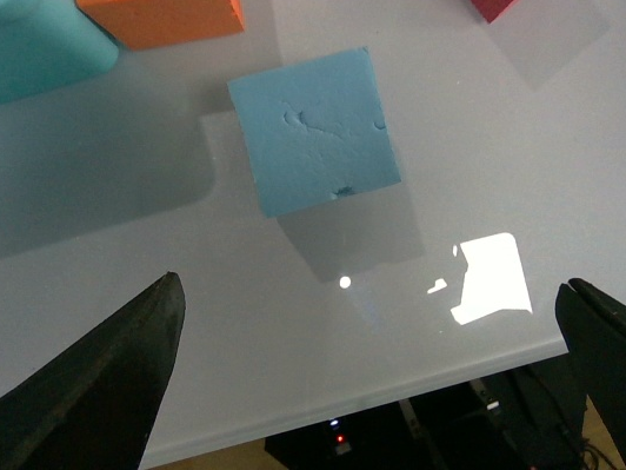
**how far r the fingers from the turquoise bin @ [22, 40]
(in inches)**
6.4 in

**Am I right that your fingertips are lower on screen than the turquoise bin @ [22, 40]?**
yes

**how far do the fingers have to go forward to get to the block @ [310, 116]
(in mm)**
102 mm

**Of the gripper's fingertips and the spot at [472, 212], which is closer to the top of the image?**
the spot at [472, 212]

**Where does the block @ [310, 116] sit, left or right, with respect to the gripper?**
left

